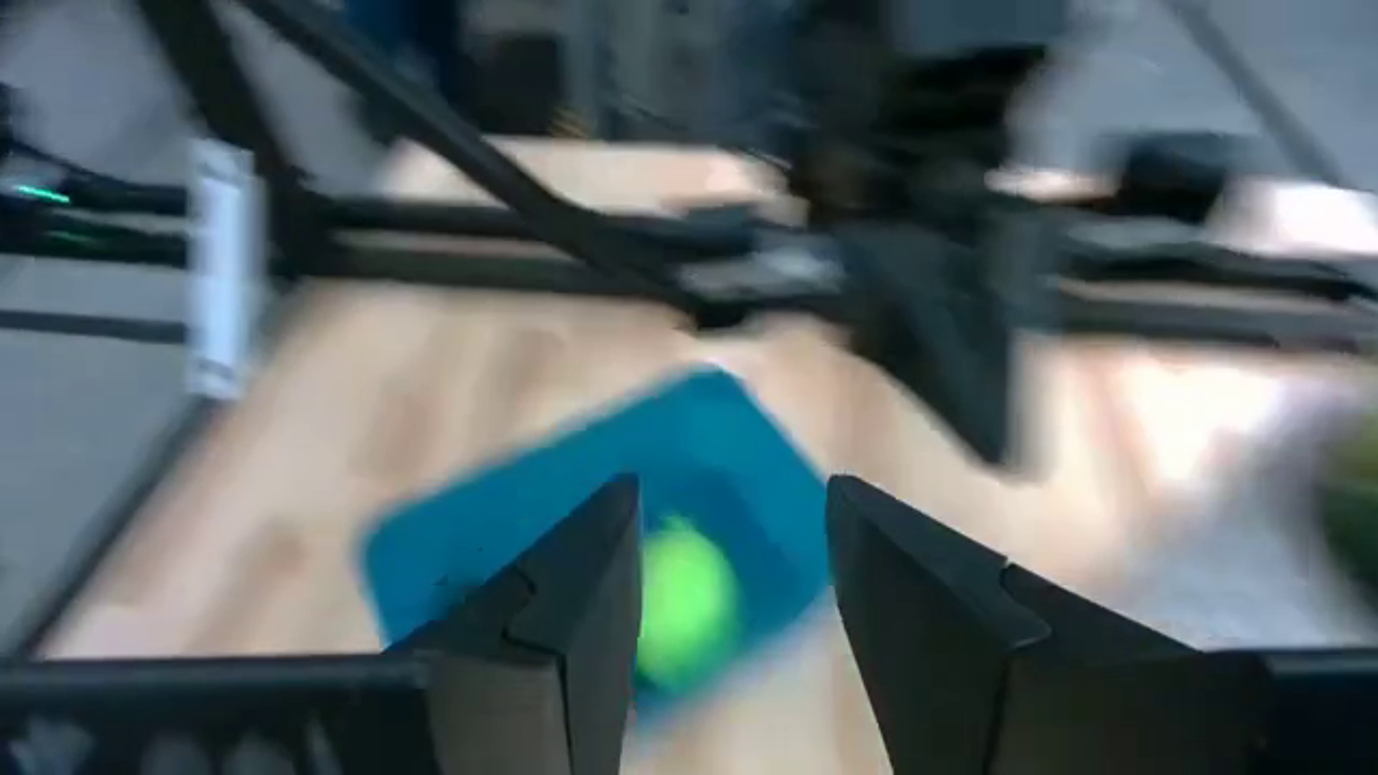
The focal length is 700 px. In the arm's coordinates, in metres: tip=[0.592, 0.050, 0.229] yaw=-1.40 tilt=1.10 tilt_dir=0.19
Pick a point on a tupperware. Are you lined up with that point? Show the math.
Tupperware: pixel (556, 487)
Spot straight below the gripper: below the picture
Error right in the picture ≈ -0.081 m
Error up in the picture ≈ 0.133 m
Picture right, in the arm's axes = (cos(yaw), sin(yaw)) = (cos(-1.40), sin(-1.40)) = (0.170, -0.985)
Picture up, in the arm's axes = (-sin(yaw), cos(yaw)) = (0.985, 0.170)
Move = error right * picture right + error up * picture up = -0.081 * (0.170, -0.985) + 0.133 * (0.985, 0.170) = (0.117, 0.102) m
New position = tip + move = (0.592, 0.050) + (0.117, 0.102) = (0.709, 0.152) m
Length of the move = sqrt(0.117^2 + 0.102^2) = 0.155 m
Lined up (within 0.02 m)? 0.155 >= 0.02, so no
